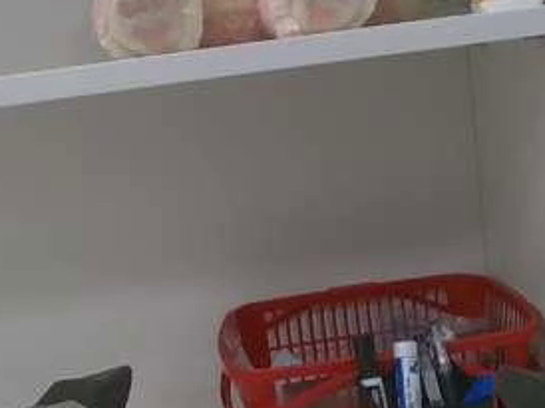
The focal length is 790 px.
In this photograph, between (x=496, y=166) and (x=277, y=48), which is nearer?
(x=277, y=48)

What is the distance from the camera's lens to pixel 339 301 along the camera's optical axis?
74.0 centimetres

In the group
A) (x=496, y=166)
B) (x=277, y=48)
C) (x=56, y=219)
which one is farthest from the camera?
(x=56, y=219)

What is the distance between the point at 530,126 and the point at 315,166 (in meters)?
0.21

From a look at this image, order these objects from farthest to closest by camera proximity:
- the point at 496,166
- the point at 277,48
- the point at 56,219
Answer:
the point at 56,219 → the point at 496,166 → the point at 277,48

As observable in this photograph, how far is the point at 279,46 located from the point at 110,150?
0.959 ft

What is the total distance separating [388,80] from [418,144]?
65 millimetres

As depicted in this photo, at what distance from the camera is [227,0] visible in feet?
1.82

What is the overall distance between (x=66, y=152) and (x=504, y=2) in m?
0.41

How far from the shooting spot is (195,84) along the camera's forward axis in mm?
712

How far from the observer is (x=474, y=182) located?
73.7cm

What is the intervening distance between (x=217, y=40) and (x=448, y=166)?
0.28 metres

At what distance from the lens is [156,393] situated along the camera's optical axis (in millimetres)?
762

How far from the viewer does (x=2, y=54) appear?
70.3cm

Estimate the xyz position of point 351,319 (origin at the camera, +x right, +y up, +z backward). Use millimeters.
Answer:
(74, -109, -741)

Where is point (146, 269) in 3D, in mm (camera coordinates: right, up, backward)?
(-119, -62, -740)

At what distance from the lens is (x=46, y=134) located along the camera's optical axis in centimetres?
71.6

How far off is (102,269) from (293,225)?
0.605ft

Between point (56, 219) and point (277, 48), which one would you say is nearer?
point (277, 48)

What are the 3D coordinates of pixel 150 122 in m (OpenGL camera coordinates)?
(-0.112, 0.074, -0.717)

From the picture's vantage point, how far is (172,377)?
2.491 ft

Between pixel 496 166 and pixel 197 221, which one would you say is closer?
pixel 496 166

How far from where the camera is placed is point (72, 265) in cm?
73.7
